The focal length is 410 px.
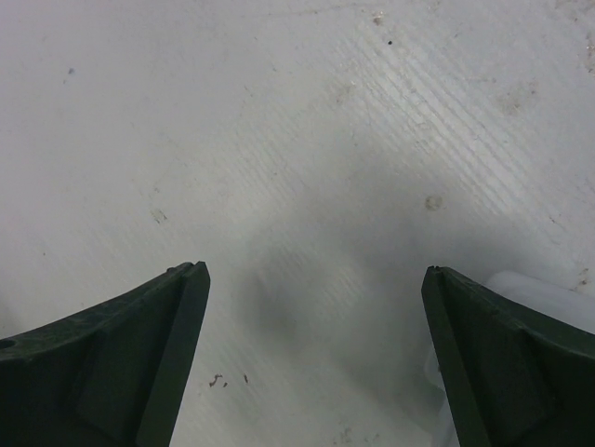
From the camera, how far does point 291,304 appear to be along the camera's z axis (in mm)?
181

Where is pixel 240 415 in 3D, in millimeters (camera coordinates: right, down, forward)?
(-27, 92, 194)

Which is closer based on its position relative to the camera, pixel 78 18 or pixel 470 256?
pixel 470 256

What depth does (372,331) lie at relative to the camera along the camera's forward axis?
17.1 cm

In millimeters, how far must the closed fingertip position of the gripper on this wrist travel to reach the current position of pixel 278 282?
37

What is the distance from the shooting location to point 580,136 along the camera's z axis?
5.54 inches

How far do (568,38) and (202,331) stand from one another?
19.5 centimetres

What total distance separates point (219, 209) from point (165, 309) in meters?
0.080

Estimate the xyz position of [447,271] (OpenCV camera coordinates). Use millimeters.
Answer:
(50, 16, 131)

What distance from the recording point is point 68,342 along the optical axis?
7.8 centimetres

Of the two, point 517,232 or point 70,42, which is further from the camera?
point 70,42

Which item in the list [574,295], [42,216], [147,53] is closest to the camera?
[574,295]

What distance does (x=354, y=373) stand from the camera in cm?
17.5

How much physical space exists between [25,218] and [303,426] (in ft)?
0.595

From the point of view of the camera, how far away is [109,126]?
203 mm

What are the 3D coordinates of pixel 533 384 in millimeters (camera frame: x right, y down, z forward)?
(45, 30, 73)

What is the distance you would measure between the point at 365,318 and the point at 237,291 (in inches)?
2.36

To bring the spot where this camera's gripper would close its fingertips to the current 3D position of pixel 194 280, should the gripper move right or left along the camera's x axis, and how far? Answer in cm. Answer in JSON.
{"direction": "left", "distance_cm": 4.2}

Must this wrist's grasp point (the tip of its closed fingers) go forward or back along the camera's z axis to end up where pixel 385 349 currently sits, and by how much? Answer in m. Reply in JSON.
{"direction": "forward", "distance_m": 0.020}

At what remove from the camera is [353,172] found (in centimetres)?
16.8

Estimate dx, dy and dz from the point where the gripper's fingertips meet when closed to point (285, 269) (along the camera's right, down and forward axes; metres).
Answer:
(-0.012, 0.002, 0.031)

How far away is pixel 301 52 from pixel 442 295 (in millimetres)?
114

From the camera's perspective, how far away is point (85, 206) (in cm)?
21.2

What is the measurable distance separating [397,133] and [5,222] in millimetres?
214

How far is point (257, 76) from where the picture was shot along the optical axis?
178 millimetres

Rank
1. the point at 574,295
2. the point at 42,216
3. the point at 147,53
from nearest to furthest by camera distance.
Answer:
the point at 574,295 < the point at 147,53 < the point at 42,216
